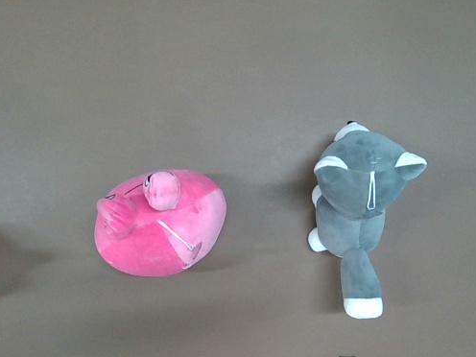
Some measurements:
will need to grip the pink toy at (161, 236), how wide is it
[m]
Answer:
0.174 m
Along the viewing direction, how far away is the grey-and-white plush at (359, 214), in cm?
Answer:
48.6 cm
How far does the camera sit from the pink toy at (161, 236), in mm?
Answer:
467 mm
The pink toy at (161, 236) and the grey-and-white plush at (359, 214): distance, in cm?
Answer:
25.6 cm
